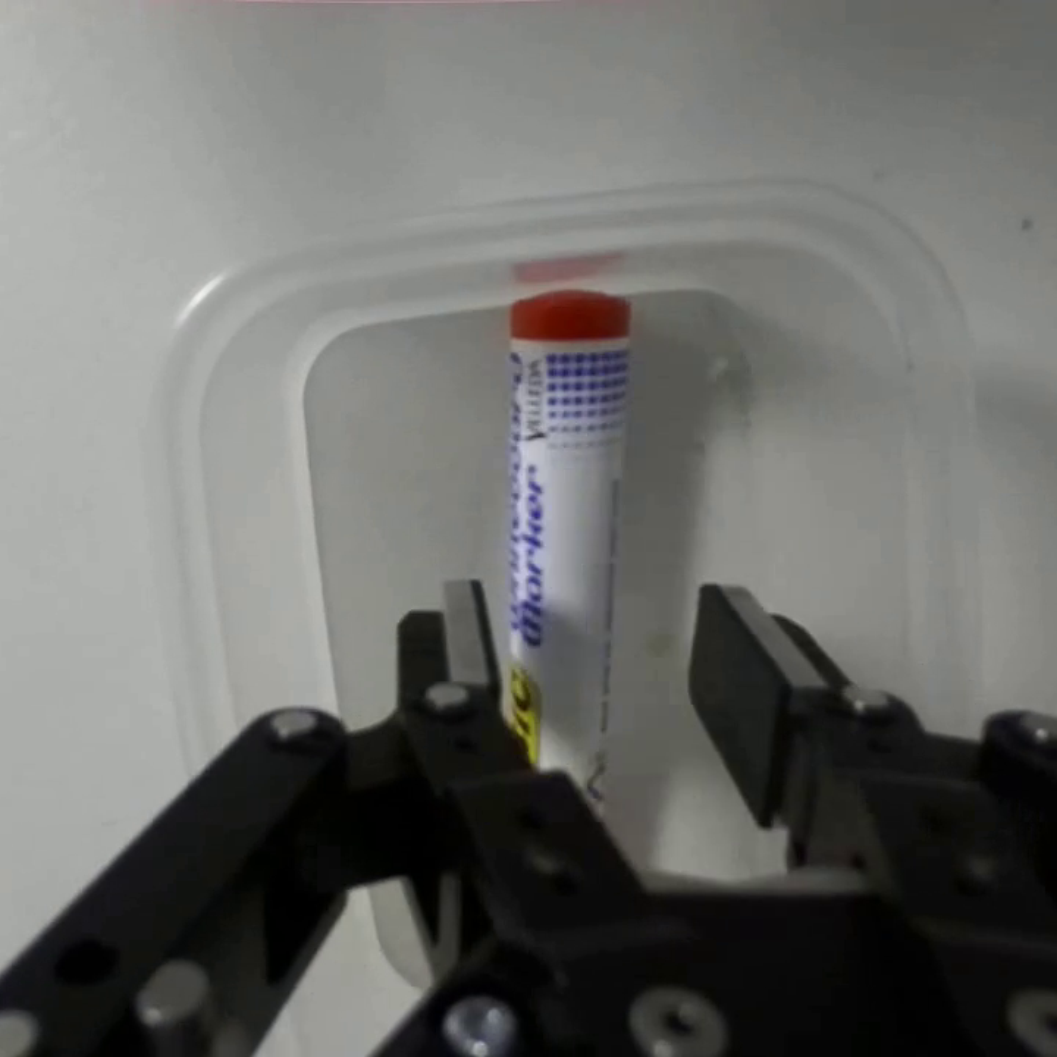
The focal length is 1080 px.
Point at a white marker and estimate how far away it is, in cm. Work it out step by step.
Pixel: (568, 483)
Edges: (508, 543), (615, 546)
Span in the image = √((615 - 508)² + (546 - 543)²) = 107 px
True span ≈ 1.8 cm
Depth = focal length × true span / span in the image = 1080 × 1.8 / 107 = 18.2 cm
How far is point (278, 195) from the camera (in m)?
0.19
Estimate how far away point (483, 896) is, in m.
0.10
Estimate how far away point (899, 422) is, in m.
0.20
